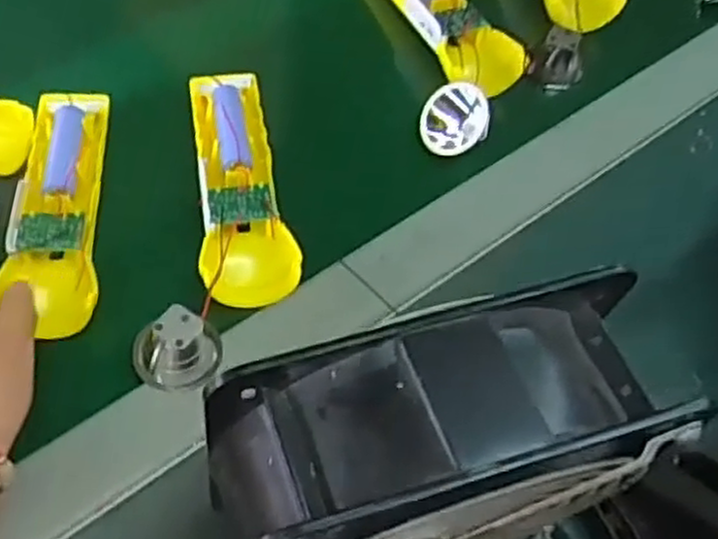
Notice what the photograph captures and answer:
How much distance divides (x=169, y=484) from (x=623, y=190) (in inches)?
10.90

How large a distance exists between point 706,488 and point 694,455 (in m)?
0.01

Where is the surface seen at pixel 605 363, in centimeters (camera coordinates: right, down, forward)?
(7.7, 2.9, 25.8)

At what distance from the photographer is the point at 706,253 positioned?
1.381ft

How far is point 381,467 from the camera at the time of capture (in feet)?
0.73

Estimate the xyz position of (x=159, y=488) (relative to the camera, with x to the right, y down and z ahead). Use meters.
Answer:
(-0.090, 0.098, 0.336)

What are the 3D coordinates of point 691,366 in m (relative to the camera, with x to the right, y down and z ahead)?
(0.157, 0.046, 0.397)

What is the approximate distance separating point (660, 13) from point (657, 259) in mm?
183

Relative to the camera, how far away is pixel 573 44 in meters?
0.47

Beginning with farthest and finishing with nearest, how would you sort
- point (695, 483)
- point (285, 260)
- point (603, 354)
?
point (285, 260) → point (695, 483) → point (603, 354)

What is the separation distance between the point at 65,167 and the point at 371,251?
172mm

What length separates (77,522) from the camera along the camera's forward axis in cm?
32.5

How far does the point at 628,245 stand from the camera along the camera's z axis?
1.363 feet

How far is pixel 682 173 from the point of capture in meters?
0.43

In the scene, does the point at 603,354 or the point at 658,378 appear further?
the point at 658,378

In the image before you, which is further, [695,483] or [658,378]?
[658,378]

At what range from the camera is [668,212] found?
0.42 meters

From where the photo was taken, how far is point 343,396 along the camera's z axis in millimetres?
229

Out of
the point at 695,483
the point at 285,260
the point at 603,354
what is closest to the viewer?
the point at 603,354

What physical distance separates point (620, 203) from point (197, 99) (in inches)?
9.40

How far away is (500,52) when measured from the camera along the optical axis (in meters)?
0.46

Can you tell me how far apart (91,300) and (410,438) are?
202 mm
